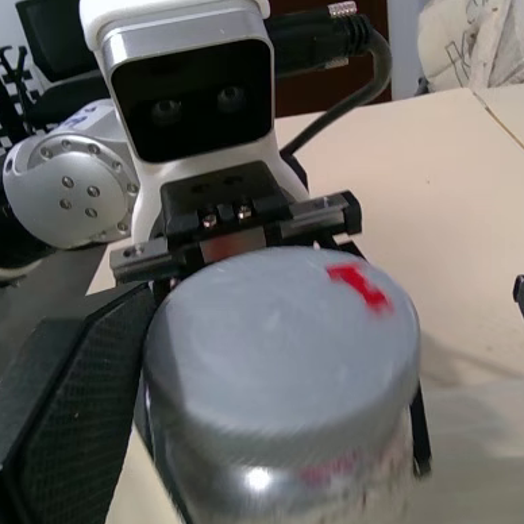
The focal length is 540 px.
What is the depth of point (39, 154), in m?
0.234
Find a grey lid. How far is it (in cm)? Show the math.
Position in the image: (276, 365)
Edge pixels: (145, 356), (417, 356)
Size in the image = 417 − 145 = 272 px
Actual size ≈ 4.6 cm
Distance from the camera = focal length × actual size / size in the image = 540 × 4.6 / 272 = 9.1 cm
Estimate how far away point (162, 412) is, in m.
0.085
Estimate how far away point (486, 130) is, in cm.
55.8
